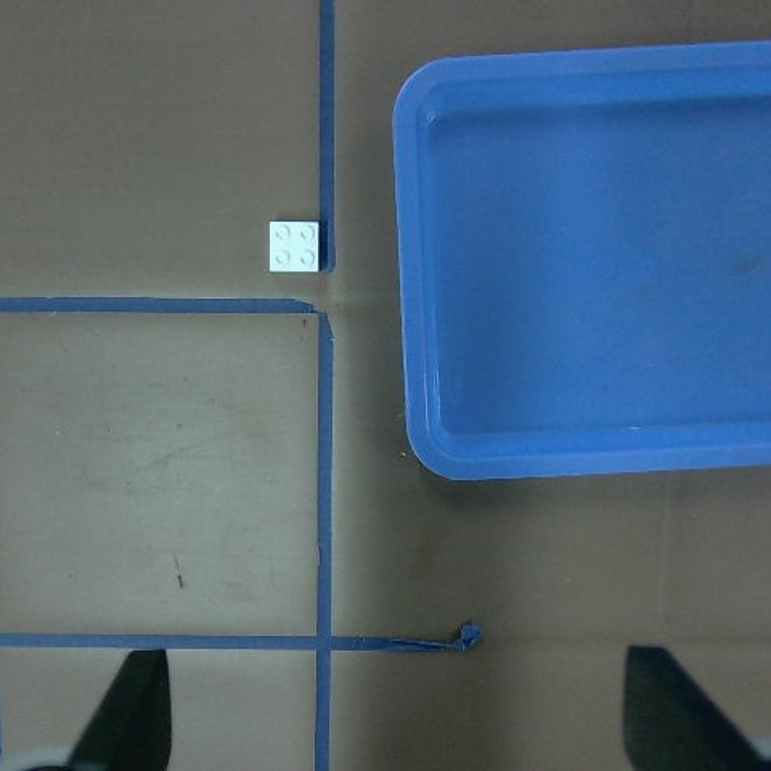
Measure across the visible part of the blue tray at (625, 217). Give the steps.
Physical span ≈ 26.6 cm
Edges: (621, 50), (640, 469)
Apparent span = √((640 - 621)² + (469 - 50)²) = 419 px
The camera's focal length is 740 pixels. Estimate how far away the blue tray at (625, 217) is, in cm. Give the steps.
Distance from the camera = focal length · physical span / apparent span = 740 · 26.6 / 419 = 47.0 cm
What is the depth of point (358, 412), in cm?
51.8
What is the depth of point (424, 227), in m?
0.500
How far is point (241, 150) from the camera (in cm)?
50.1
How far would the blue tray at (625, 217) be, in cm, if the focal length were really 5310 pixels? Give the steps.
Distance from the camera = focal length · physical span / apparent span = 5310 · 26.6 / 419 = 337.1 cm
